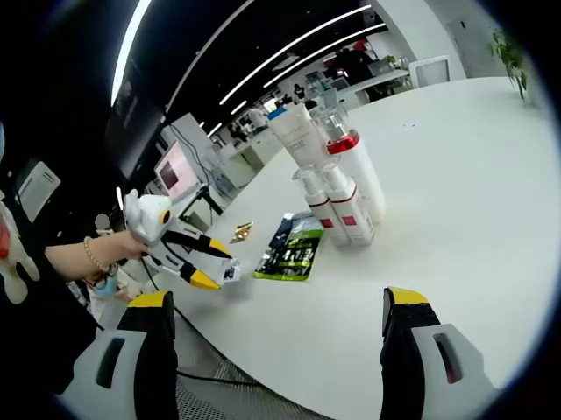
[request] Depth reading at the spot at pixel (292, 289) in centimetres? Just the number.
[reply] 24.3
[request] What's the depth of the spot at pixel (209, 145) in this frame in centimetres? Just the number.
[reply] 407.7
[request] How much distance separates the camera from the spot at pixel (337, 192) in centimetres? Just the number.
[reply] 18.8
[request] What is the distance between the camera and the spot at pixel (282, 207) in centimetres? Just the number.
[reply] 45.8
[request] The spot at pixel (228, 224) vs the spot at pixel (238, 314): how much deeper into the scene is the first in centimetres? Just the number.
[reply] 34.2
